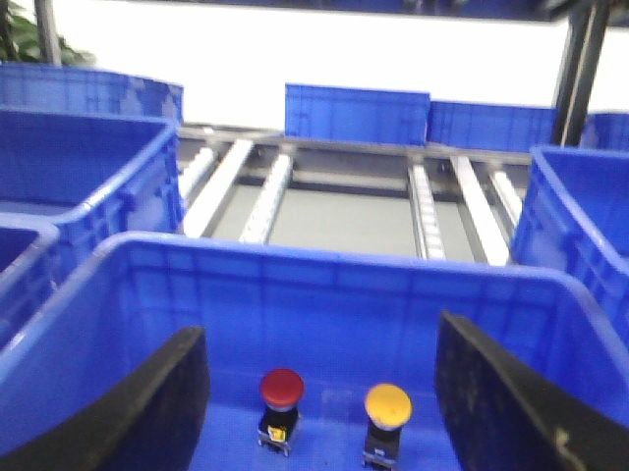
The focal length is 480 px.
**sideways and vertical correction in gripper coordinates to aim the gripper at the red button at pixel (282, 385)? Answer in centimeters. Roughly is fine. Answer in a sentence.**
The in-plane displacement from the gripper axis to the red button at pixel (282, 385) amounts to 3 centimeters to the left and 21 centimeters down.

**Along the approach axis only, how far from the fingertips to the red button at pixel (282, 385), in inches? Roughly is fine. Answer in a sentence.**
Moving straight along its axis, the tool tip reaches the level of the red button at pixel (282, 385) after 10 inches.

